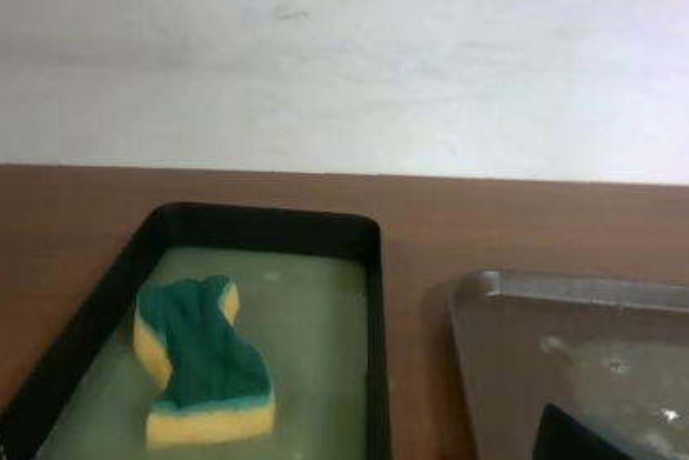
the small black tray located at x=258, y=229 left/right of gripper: left
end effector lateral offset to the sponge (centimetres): 3 left
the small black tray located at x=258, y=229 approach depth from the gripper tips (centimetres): 35
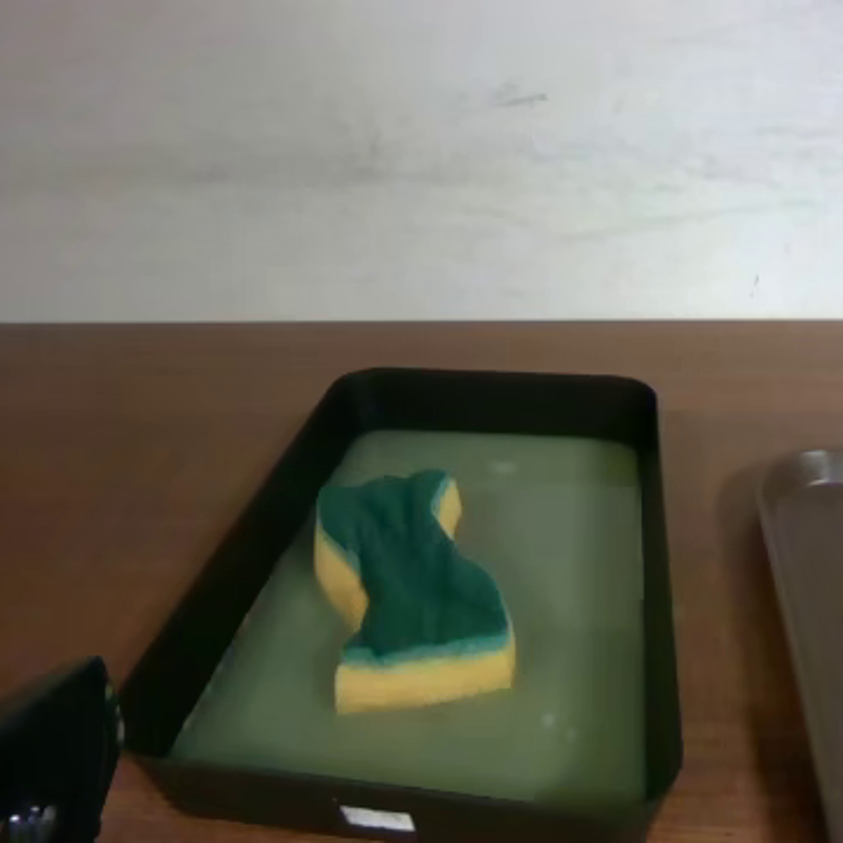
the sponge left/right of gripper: left
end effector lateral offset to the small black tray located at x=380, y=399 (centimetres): 7 left
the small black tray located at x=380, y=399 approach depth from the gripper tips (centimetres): 36
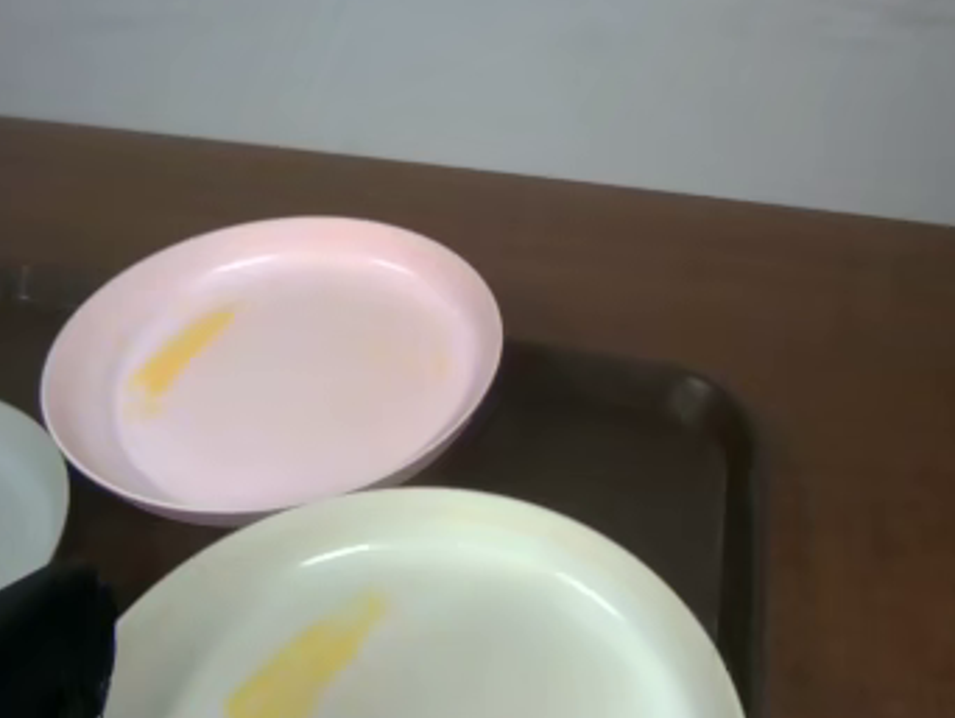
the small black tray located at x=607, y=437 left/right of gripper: right
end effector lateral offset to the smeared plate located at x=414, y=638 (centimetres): 4 left
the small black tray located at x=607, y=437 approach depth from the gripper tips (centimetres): 26
